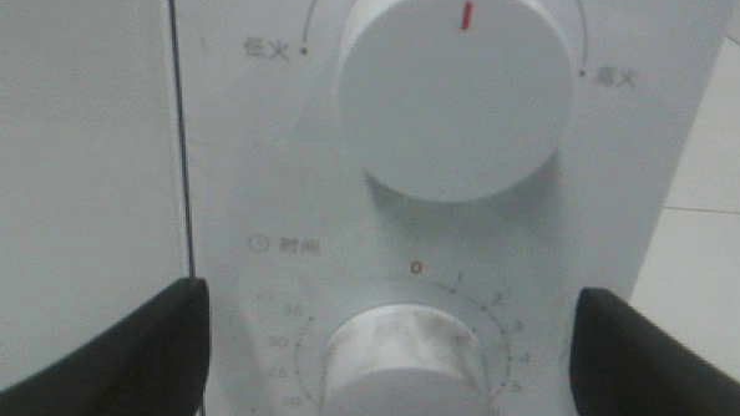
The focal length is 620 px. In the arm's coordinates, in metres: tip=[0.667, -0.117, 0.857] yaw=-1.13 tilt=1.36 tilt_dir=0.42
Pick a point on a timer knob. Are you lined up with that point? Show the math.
Timer knob: at (405, 387)
Going straight down, the gripper lands at: (399, 325)
Error right in the picture ≈ 0.003 m
Error up in the picture ≈ -0.005 m
Picture right, in the arm's axes = (cos(yaw), sin(yaw)) = (cos(-1.13), sin(-1.13)) = (0.427, -0.904)
Picture up, in the arm's axes = (-sin(yaw), cos(yaw)) = (0.904, 0.427)
Move = error right × picture right + error up × picture up = 0.003 × (0.427, -0.904) + (-0.005) × (0.904, 0.427) = (-0.003, -0.005) m
Target = tip + move = (0.667, -0.117) + (-0.003, -0.005) = (0.664, -0.122) m
Length of the move = √((-0.003)² + (-0.005)²) = 0.006 m
Lined up (within 0.02 m)? 0.006 < 0.02, so yes
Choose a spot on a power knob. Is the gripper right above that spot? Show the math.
Power knob: at (455, 94)
Going straight down, the gripper lands at: (399, 325)
Error right in the picture ≈ 0.004 m
Error up in the picture ≈ 0.001 m
Picture right, in the arm's axes = (cos(yaw), sin(yaw)) = (cos(-1.13), sin(-1.13)) = (0.427, -0.904)
Picture up, in the arm's axes = (-sin(yaw), cos(yaw)) = (0.904, 0.427)
Move = error right × picture right + error up × picture up = 0.004 × (0.427, -0.904) + 0.001 × (0.904, 0.427) = (0.003, -0.003) m
Target = tip + move = (0.667, -0.117) + (0.003, -0.003) = (0.670, -0.120) m
Length of the move = √(0.003² + (-0.003)²) = 0.004 m
Lined up (within 0.02 m)? 0.004 < 0.02, so yes
